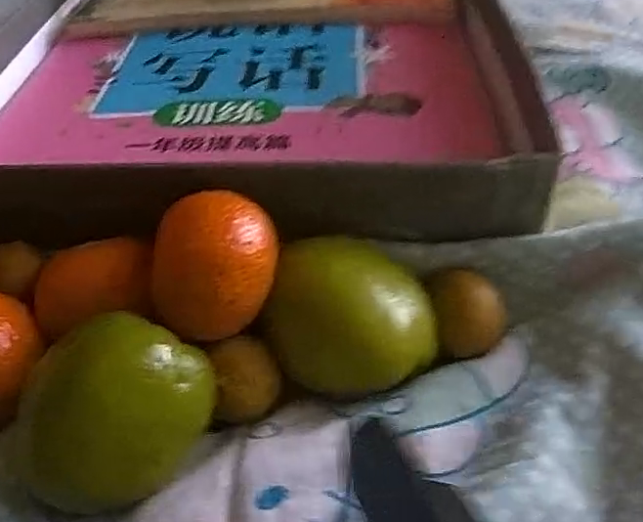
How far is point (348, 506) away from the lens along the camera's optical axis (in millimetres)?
133

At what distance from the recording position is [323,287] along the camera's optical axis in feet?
0.49

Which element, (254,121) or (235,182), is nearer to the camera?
(235,182)

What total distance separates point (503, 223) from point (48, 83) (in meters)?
0.21

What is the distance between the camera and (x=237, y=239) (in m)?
0.14

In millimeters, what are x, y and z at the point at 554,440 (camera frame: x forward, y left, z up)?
(138, -60, -43)

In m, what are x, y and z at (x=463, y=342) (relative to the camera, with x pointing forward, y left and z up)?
(0.160, -0.039, -0.021)

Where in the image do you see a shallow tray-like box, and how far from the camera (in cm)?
[360,197], 16.2 cm

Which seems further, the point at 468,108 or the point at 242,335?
the point at 468,108

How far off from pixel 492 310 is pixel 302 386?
55mm

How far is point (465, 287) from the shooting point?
16.2 centimetres

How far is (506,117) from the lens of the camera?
0.694 feet

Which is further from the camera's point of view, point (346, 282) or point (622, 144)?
point (622, 144)

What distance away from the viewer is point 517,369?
15.9 centimetres

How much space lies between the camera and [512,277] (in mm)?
169

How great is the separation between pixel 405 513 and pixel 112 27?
28.3 cm

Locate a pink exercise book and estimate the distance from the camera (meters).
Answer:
(243, 120), 0.224 meters

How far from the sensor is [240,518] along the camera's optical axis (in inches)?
5.07

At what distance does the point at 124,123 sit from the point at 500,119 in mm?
146
